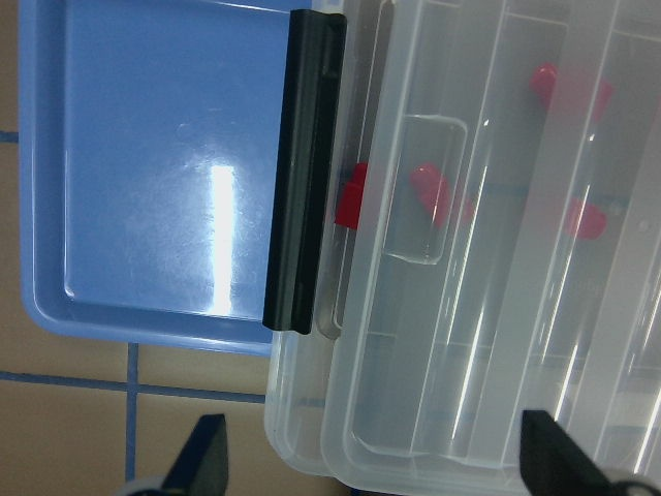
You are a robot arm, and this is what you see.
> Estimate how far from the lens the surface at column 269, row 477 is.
Looks like 19.9 inches.
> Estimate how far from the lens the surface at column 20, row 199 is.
Looks like 16.1 inches.
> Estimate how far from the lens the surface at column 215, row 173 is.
Looks like 17.1 inches.
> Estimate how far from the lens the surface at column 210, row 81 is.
Looks like 16.4 inches.
